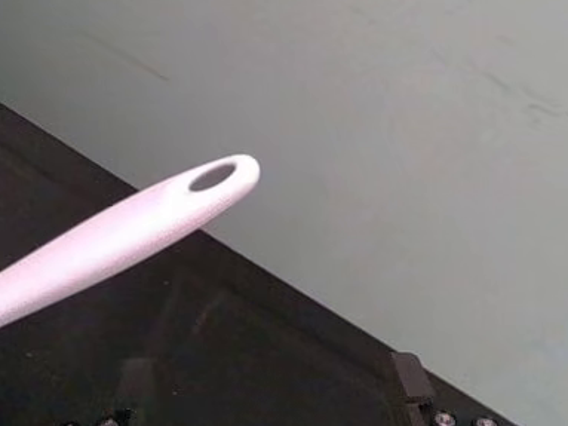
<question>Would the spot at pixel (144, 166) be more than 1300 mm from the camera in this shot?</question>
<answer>No.</answer>
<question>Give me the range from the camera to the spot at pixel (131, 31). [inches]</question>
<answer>26.4 in.</answer>
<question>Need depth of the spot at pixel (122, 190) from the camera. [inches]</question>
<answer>14.6 in.</answer>
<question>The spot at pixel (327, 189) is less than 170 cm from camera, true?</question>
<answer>Yes.</answer>
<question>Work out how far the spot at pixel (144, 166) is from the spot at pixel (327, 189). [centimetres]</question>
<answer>23.9 cm.</answer>
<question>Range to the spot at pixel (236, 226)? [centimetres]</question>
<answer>76.1 cm.</answer>
